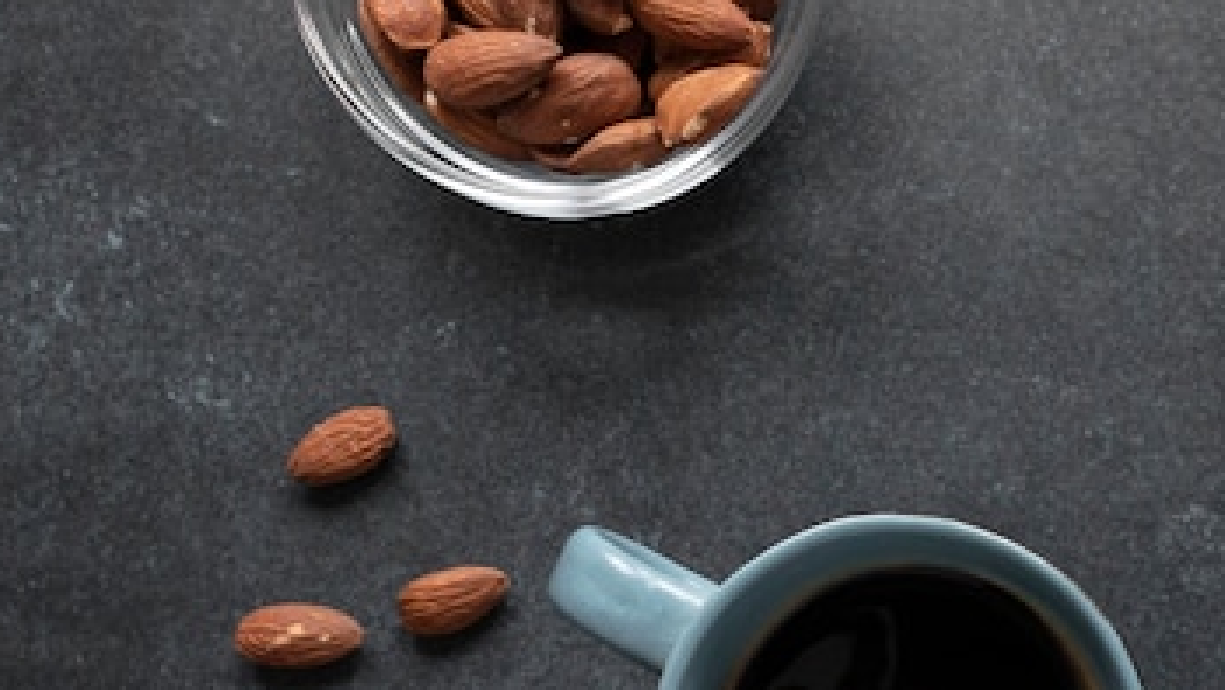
> Camera distance of the blue ceramic mug at column 799, row 586?
Options: 83cm | 46cm
46cm
> What's the depth of the single almond at column 575, row 99 in this frame?
Options: 69cm | 49cm
49cm
> Depth to point column 971, row 302, please.
Options: 51cm | 29cm
51cm
